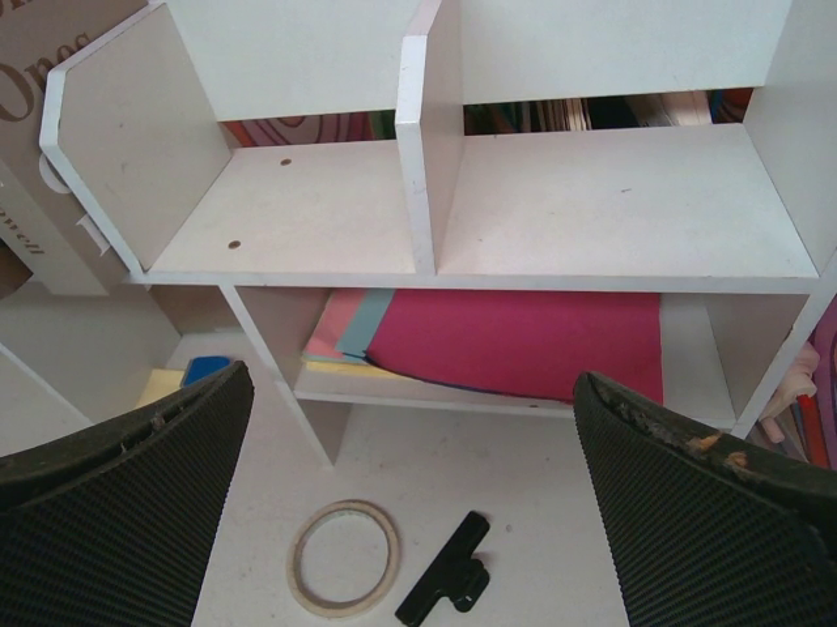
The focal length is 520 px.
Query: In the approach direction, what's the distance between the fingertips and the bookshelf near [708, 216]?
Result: Still 14.1 centimeters.
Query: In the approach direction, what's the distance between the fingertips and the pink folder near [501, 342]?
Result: Still 15.2 centimeters.
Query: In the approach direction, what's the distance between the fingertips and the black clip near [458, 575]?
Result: Still 2.0 centimeters.
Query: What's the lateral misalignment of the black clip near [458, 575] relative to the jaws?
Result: Probably 3.3 centimeters to the right.
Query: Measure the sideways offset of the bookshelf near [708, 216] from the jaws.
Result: Roughly 15.8 centimeters to the right.
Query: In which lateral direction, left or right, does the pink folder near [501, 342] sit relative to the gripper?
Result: It's right for the pink folder near [501, 342].
